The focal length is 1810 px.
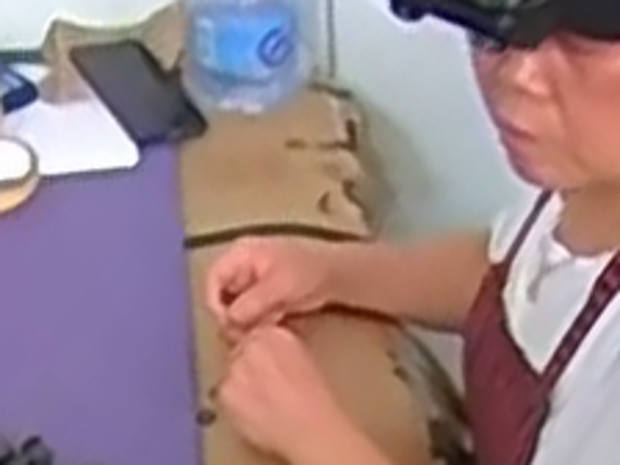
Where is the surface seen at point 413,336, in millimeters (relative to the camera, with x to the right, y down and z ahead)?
(85, 86, 1507)

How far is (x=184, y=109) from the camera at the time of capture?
1763 mm

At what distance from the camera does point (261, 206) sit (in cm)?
167.5

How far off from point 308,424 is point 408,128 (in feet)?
2.543

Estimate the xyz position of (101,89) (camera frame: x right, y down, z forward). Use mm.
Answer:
(-204, -139, 1752)

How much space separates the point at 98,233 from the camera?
157.6 cm

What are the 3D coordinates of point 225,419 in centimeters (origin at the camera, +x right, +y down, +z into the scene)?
(-6.0, 13.2, 127.5)

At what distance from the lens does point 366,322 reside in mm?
1443

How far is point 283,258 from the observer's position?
1427 mm

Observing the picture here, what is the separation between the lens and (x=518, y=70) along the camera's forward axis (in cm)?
107.2

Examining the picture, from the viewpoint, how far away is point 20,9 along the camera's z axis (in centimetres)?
188.5

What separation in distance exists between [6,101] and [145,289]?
1.179 ft

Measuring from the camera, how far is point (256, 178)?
1699 mm

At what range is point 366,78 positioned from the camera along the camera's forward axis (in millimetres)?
1909
